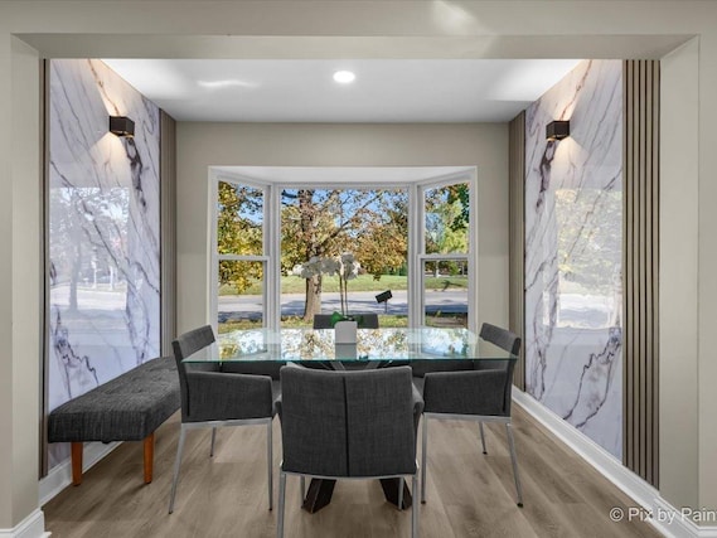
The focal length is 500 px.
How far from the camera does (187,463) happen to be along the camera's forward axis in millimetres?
3117

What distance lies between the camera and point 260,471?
2990 millimetres

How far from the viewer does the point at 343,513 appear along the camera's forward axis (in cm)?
250

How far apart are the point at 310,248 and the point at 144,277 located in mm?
2015

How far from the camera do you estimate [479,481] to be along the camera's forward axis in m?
2.87

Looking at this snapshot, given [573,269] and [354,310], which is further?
[354,310]

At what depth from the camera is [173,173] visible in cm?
464

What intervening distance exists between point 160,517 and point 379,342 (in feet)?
4.70

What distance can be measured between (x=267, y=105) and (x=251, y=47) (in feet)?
6.74

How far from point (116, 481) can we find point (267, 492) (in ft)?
2.97

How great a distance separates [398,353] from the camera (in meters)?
2.57

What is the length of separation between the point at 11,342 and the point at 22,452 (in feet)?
1.60

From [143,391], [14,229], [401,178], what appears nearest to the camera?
[14,229]

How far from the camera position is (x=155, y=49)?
2242 mm

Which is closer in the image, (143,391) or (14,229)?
(14,229)

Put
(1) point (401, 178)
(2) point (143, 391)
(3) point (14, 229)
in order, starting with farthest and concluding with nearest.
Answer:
(1) point (401, 178) → (2) point (143, 391) → (3) point (14, 229)

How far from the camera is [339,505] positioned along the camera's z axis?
2575mm

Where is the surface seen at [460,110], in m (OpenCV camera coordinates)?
(0.88, -1.37, 4.37)

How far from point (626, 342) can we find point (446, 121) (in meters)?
2.71

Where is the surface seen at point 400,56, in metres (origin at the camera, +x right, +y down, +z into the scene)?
(0.19, -0.96, 2.28)

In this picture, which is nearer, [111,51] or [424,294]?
[111,51]

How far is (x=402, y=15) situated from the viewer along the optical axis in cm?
212

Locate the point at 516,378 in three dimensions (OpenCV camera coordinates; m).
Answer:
(1.44, 1.00, 4.62)
